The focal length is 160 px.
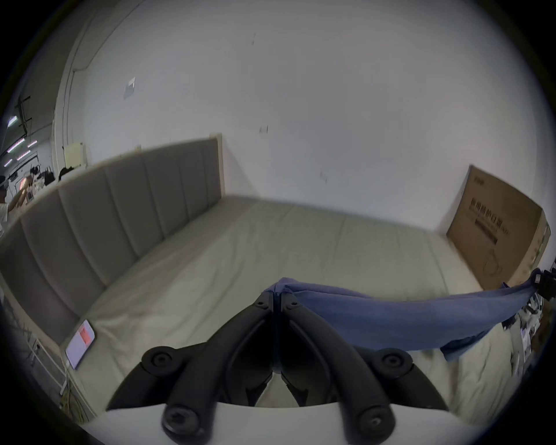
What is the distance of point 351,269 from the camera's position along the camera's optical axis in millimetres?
483

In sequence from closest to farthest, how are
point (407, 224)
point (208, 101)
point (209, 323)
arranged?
1. point (209, 323)
2. point (208, 101)
3. point (407, 224)

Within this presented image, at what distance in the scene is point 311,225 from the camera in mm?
720

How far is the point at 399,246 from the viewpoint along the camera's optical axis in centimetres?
59.8

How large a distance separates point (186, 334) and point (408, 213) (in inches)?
45.63

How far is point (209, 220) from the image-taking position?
2.345 ft

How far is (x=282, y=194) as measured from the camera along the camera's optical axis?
0.914m

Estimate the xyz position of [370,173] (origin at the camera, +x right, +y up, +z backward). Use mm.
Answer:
(479, 256, -749)

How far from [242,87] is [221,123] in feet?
0.759

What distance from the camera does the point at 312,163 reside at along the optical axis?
79.4cm

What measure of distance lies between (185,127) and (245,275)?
96.0 centimetres

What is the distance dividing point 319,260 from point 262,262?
185mm

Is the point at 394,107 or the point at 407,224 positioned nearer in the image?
the point at 394,107

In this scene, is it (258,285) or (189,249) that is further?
(189,249)

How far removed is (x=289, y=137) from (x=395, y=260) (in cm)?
73.5

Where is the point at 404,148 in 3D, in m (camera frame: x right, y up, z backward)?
(0.650, 0.385, -0.628)

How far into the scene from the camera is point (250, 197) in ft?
3.158

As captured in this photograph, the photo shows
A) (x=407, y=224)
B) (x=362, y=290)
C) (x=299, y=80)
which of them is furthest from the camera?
(x=407, y=224)

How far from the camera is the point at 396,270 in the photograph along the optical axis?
47.4cm

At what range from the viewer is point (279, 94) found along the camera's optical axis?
2.129 ft

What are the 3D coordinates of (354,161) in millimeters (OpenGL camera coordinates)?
(383, 310, -741)

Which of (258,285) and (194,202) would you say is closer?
(258,285)

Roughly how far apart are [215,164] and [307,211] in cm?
58.1
